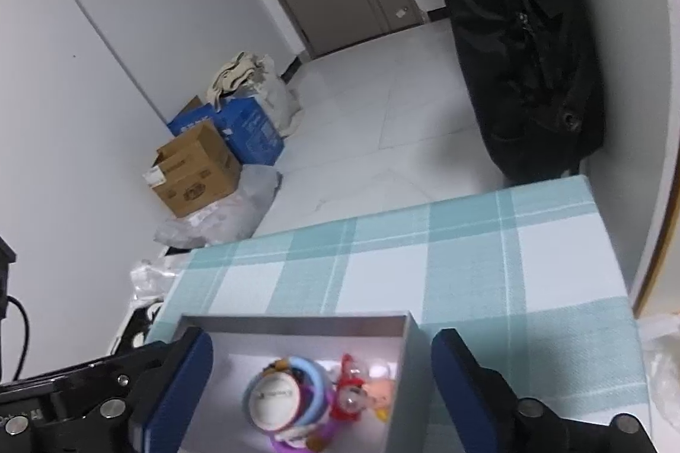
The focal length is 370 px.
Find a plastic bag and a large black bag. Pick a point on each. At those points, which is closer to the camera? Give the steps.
Plastic bag: at (230, 218), depth ≈ 112.8 cm
Large black bag: at (539, 10), depth ≈ 25.9 cm
Comparison: 25.9 < 112.8
Answer: large black bag
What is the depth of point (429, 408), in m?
0.195
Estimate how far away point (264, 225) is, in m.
1.213
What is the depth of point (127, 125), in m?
1.152
